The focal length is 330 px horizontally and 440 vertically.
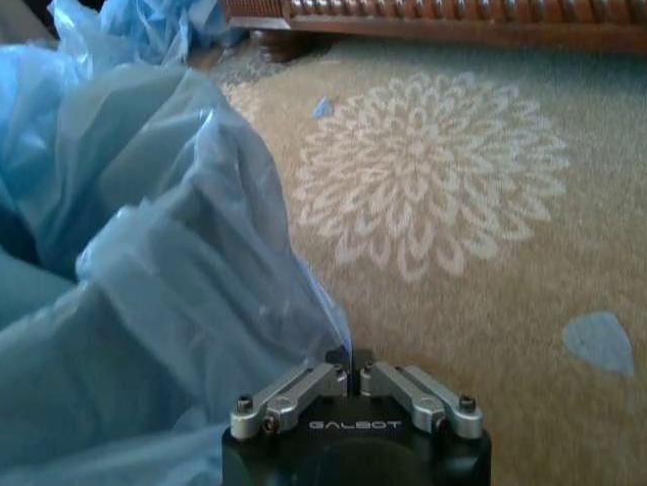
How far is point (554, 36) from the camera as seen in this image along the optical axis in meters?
0.507

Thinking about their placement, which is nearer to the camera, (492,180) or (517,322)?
(517,322)

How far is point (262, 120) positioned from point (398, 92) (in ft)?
1.011

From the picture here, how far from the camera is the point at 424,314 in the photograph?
395 mm

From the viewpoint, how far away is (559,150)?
1.643 ft

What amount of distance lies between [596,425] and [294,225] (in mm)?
410

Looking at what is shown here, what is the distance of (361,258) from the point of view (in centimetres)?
46.8

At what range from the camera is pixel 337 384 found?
154 mm

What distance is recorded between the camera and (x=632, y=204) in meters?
0.416

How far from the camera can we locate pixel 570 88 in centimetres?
58.1

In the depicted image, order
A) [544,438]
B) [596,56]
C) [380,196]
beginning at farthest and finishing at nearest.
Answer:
[596,56] > [380,196] > [544,438]

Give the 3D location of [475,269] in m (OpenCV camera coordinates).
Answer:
(0.191, 0.025, 0.415)

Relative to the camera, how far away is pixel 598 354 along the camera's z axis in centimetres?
32.6

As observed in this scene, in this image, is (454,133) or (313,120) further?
(313,120)

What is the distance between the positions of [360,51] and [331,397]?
846mm

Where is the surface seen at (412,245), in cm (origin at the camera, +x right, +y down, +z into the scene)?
(12.4, 0.3, 46.0)

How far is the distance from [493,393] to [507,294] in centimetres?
10.0

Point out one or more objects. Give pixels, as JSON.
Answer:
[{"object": "bag", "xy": [131, 285]}]
